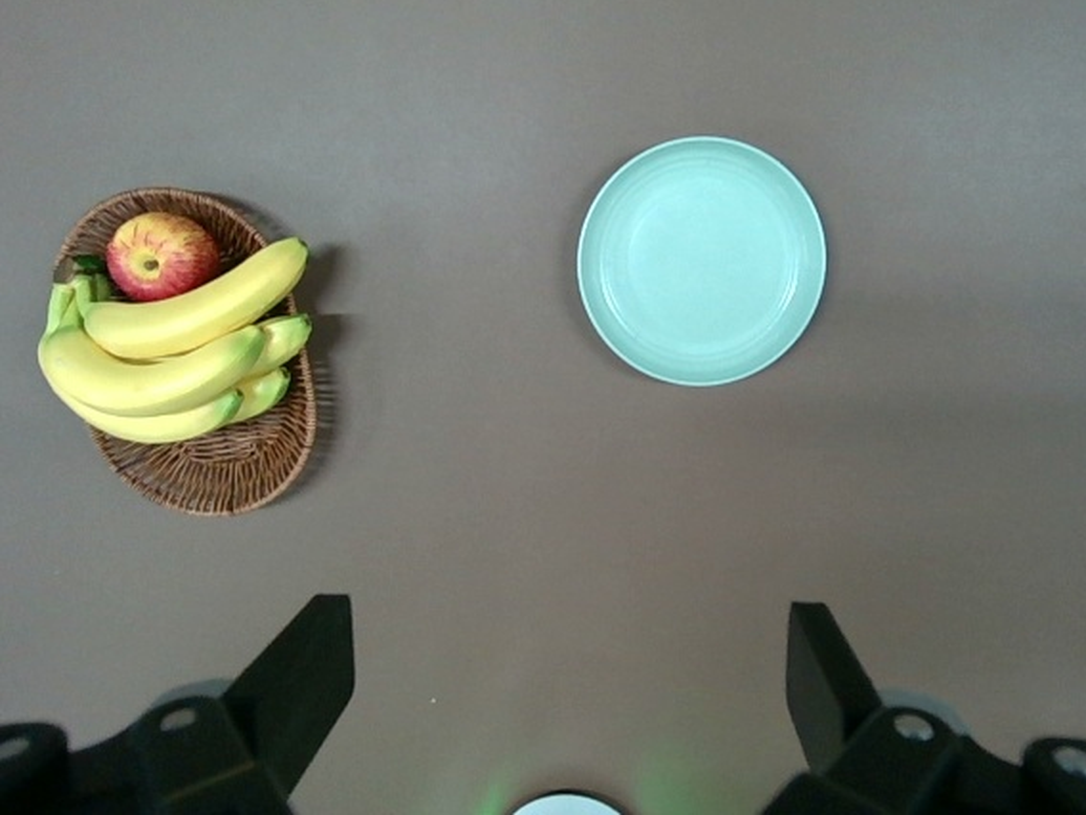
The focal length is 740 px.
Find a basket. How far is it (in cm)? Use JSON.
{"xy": [226, 471], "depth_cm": 65.6}
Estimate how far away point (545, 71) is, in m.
0.59
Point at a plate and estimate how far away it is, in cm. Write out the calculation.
Position in the image: (702, 236)
Opposite edges: (701, 136), (701, 385)
Size in pixels = 385 - 136 = 249 px
Physical size: about 19.9 cm
Depth = focal length * physical size / size in pixels = 740 * 19.9 / 249 = 59.1 cm
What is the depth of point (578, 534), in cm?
67.1
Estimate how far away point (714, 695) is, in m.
0.70
